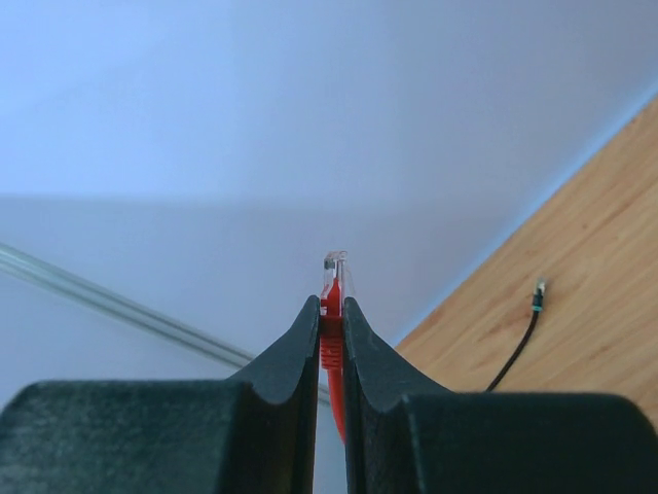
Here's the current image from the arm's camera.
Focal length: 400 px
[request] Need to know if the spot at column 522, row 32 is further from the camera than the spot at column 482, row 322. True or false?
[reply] false
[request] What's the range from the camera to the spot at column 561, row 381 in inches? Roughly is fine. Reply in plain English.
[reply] By my estimate, the spot at column 561, row 381 is 18 inches from the camera.
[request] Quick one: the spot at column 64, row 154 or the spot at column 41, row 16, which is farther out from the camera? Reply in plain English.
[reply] Of the spot at column 41, row 16 and the spot at column 64, row 154, the one farther from the camera is the spot at column 64, row 154.
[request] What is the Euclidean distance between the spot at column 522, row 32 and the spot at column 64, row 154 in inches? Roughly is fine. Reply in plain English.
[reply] The distance from the spot at column 522, row 32 to the spot at column 64, row 154 is 26 inches.
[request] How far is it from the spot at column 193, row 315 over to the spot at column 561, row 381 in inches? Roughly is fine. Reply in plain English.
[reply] A straight line from the spot at column 193, row 315 to the spot at column 561, row 381 would be 24 inches long.
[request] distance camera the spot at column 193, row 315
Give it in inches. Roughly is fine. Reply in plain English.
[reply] From the viewpoint of this photo, the spot at column 193, row 315 is 30 inches away.
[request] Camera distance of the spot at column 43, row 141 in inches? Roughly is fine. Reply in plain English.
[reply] From where the picture was taken, the spot at column 43, row 141 is about 23 inches away.
